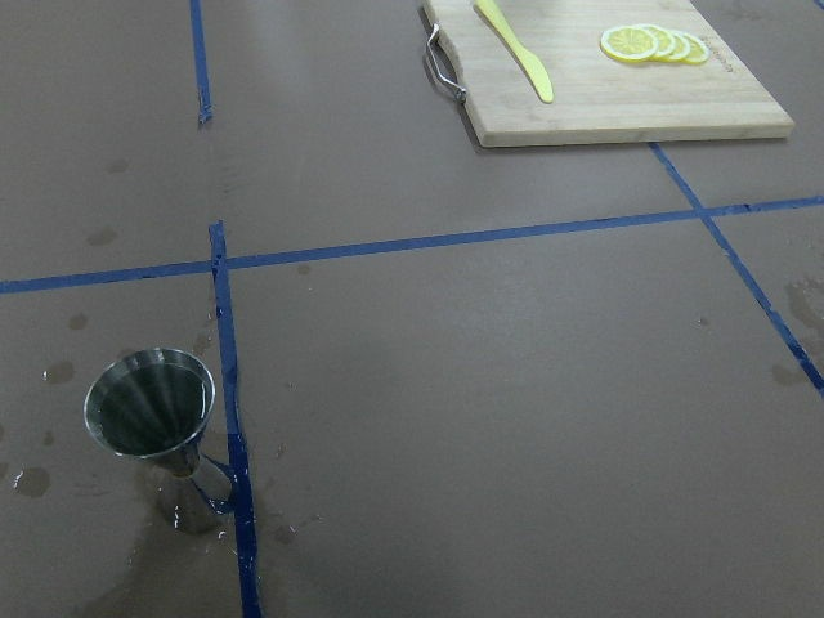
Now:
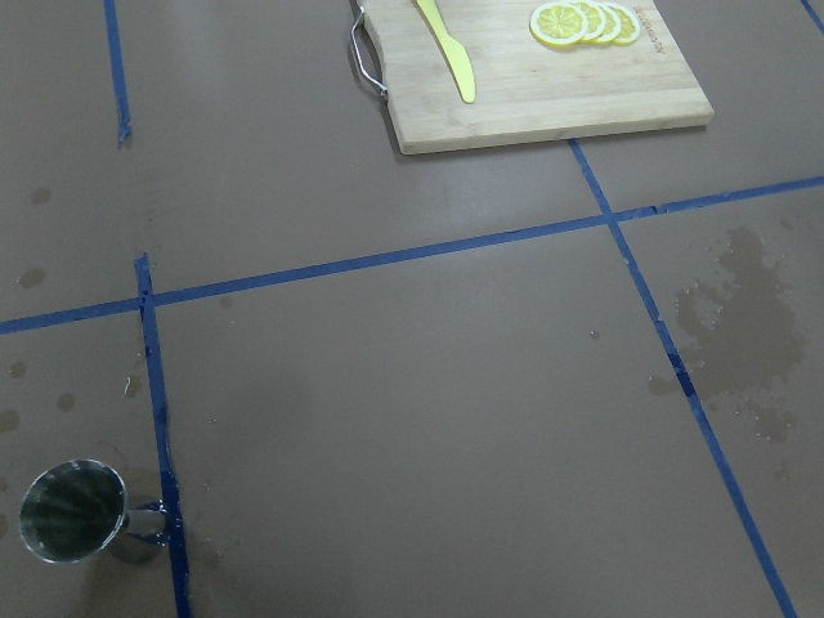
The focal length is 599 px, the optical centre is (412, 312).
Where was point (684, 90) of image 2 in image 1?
[761, 103]
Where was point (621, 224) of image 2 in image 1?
[715, 219]
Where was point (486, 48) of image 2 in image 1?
[559, 60]
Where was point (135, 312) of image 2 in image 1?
[208, 273]
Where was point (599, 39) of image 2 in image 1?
[670, 57]
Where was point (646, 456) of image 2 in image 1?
[782, 448]
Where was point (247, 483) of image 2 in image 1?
[326, 452]
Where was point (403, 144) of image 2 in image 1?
[484, 135]
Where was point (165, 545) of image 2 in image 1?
[230, 515]
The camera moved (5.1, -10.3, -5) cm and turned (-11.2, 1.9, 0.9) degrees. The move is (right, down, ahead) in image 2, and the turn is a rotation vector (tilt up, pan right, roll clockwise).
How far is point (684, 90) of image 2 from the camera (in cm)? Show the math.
Match in image 1: (761, 103)
Lens distortion: small
Corrected for the turn = (761, 103) rotated by (11.2, -1.9, -0.9) degrees = (762, -40)
Parallax in y = -40 - 90 = -130 px
Pixels from centre = -40 - 312 = -352 px
Depth = (focal length * move down - pixels from centre * move ahead) / parallax = (599 * (-10.3) - (-352) * (-5)) / (-130) = (-6169.7 - 1760) / (-130) = -7929.7 / (-130) = 61.0 cm
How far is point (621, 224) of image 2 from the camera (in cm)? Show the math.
Match in image 1: (715, 219)
Lens distortion: small
Corrected for the turn = (715, 219) rotated by (11.2, -1.9, -0.9) degrees = (703, 91)
Parallax in y = 91 - 224 = -133 px
Pixels from centre = 91 - 312 = -221 px
Depth = (focal length * move down - pixels from centre * move ahead) / parallax = (599 * (-10.3) - (-221) * (-5)) / (-133) = (-6169.7 - 1105) / (-133) = -7274.7 / (-133) = 54.7 cm
